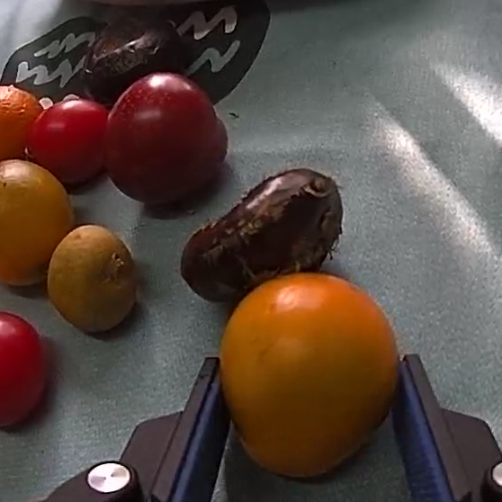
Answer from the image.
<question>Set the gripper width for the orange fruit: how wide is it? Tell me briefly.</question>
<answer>Probably around 35 millimeters.</answer>
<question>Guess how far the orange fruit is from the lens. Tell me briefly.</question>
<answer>That's 100 millimeters.</answer>
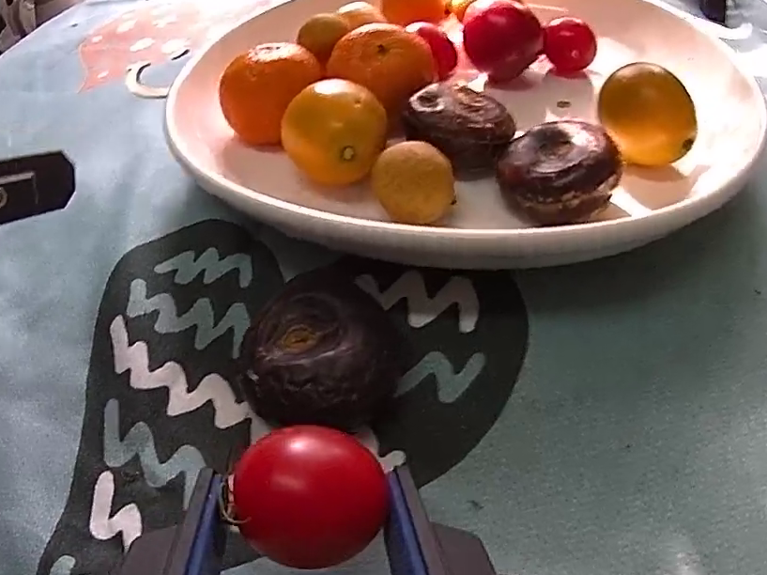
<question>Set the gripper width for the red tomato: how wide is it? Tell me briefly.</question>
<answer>Probably around 31 millimeters.</answer>
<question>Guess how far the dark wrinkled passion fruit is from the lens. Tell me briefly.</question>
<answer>That's 144 millimeters.</answer>
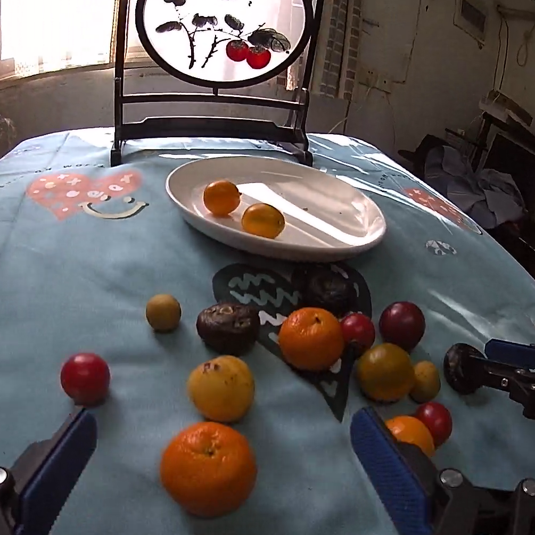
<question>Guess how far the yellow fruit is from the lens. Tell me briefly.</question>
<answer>That's 167 millimeters.</answer>
